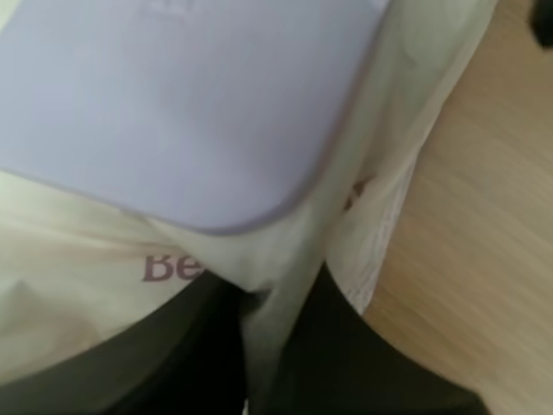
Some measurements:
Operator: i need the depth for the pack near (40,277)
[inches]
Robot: 5.7
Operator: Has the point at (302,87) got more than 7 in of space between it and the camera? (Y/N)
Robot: N.
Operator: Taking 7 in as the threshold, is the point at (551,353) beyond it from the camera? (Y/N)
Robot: N.
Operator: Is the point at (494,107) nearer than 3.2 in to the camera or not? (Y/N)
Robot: N.
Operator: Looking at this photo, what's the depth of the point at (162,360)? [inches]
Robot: 3.2
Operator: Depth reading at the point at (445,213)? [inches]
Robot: 5.7
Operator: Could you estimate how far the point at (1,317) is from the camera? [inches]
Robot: 5.8
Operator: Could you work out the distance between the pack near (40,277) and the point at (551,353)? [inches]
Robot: 5.6
